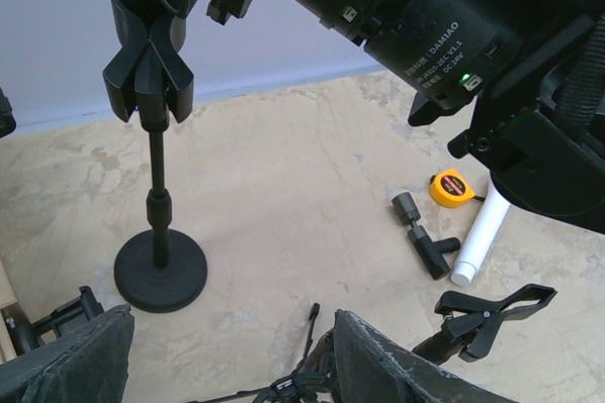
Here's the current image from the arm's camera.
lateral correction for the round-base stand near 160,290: Left
